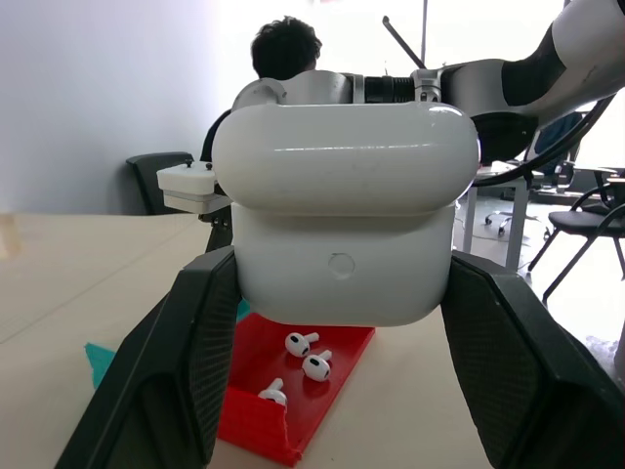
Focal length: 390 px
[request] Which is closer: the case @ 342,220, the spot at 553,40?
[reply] The case @ 342,220.
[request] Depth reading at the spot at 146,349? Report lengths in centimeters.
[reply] 6.2 cm.
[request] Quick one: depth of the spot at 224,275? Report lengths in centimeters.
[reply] 8.3 cm.
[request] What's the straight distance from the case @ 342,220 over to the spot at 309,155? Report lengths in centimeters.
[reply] 1.6 cm.
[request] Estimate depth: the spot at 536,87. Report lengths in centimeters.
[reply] 25.1 cm.
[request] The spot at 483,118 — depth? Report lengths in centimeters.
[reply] 25.4 cm.
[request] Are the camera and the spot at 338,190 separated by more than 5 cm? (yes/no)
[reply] Yes.
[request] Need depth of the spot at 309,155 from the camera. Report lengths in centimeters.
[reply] 7.4 cm.
